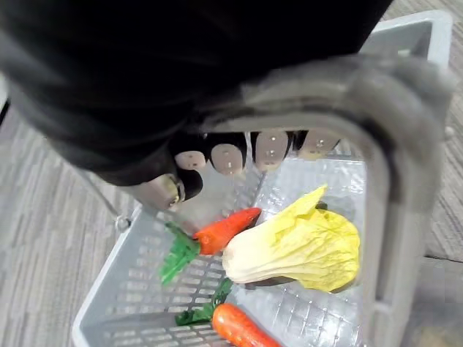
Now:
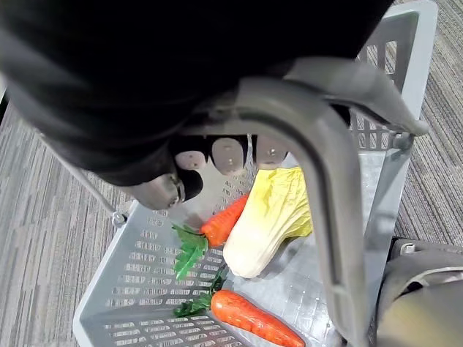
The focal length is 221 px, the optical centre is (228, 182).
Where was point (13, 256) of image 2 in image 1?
[1, 280]
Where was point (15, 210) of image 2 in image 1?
[6, 230]
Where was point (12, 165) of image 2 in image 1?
[5, 183]
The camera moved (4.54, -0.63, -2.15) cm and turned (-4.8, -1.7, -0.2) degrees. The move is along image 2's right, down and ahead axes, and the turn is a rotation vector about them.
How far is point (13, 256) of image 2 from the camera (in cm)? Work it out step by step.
Match in image 1: (1, 280)
Lens distortion: too large to triangulate
Estimated depth ≈ 91.1 cm
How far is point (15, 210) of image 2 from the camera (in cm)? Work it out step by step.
Match in image 1: (6, 230)
Lens distortion: small
Corrected for the turn = (6, 230) rotated by (4.8, 1.7, 0.2) degrees = (22, 209)
Disparity in x = 22 − 15 = 7 px, too small to triangulate
Estimated depth ≈ 102.4 cm
